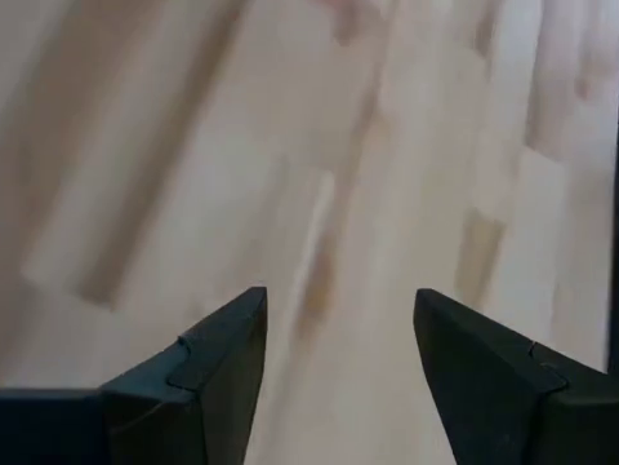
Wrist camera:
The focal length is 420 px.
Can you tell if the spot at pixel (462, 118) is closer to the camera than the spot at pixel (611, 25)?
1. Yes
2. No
1. Yes

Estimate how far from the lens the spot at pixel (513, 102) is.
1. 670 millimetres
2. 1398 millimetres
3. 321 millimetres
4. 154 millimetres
3. 321 millimetres

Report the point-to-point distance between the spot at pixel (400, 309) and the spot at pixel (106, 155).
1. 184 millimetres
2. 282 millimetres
1. 184 millimetres

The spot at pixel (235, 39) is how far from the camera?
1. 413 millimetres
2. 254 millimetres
2. 254 millimetres

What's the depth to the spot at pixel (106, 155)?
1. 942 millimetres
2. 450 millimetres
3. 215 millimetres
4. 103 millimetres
3. 215 millimetres

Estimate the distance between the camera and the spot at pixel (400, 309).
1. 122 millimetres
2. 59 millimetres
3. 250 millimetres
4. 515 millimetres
3. 250 millimetres

